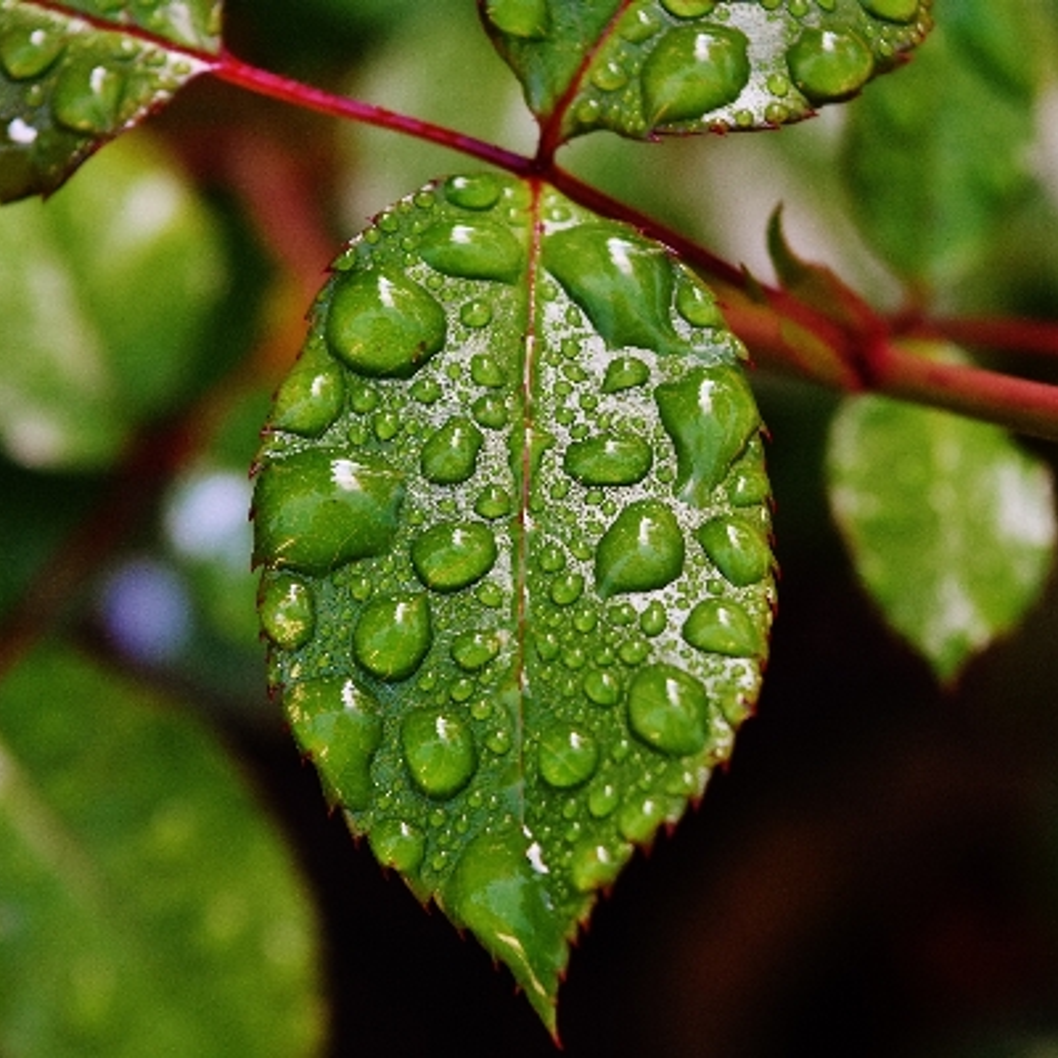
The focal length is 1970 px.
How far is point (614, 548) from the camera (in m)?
0.09
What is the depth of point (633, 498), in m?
0.09
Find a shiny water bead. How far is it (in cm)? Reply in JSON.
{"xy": [326, 509], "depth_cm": 9.3}
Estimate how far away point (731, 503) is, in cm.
9.3
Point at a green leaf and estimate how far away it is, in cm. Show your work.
Location: (511, 556)
Edge pixels: (503, 183), (551, 1024)
Size in the image = √((551 - 503)² + (1024 - 183)²) = 842 px
True size ≈ 4.0 cm
Distance = focal length × true size / size in the image = 1970 × 4.0 / 842 = 9.4 cm
